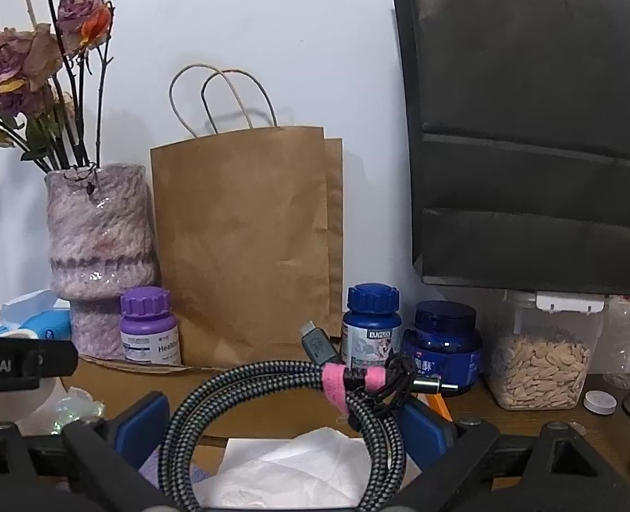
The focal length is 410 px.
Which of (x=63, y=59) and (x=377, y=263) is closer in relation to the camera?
(x=63, y=59)

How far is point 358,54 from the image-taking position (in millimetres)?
418

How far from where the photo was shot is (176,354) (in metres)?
0.398

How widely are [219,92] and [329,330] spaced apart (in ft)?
0.994

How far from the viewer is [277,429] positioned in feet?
0.938

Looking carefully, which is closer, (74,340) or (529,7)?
(529,7)

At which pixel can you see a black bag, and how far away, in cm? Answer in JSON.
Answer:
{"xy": [531, 139], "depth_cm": 30.3}

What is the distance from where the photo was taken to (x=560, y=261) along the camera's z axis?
30.4 centimetres

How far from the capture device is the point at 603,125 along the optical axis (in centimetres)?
28.2

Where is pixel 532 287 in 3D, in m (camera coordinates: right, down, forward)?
(0.187, 0.022, 0.311)

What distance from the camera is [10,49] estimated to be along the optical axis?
257mm

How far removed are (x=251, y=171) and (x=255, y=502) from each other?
305mm

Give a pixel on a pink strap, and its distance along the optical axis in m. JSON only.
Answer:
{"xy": [335, 381], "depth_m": 0.140}

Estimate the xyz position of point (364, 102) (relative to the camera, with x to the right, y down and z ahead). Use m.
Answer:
(0.056, -0.172, 0.427)

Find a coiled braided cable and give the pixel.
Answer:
(193,416)

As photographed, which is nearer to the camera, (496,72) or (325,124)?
(496,72)

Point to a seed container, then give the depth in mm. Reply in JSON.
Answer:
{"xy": [544, 362], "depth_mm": 329}

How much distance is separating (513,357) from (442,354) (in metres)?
0.071

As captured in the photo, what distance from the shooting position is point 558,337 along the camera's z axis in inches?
12.77

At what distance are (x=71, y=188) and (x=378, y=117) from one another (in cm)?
33.7

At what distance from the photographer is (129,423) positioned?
3.85 inches
